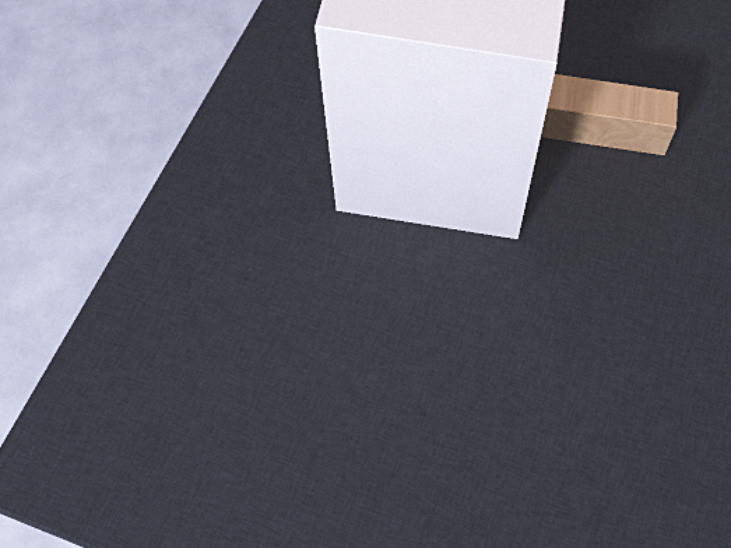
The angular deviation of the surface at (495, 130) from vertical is 0°.
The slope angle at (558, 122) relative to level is 90°.
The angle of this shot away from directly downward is 24°.
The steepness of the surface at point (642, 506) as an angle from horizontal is 0°.
